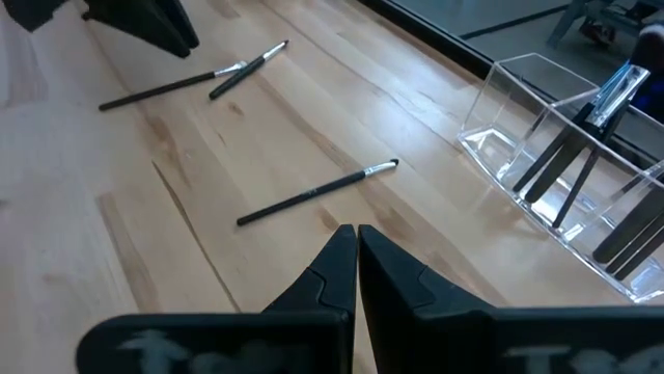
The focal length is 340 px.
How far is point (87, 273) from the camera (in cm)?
19.5
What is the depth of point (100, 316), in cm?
18.1
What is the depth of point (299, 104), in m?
0.324
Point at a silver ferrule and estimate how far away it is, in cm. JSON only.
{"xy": [618, 89], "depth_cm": 23.9}
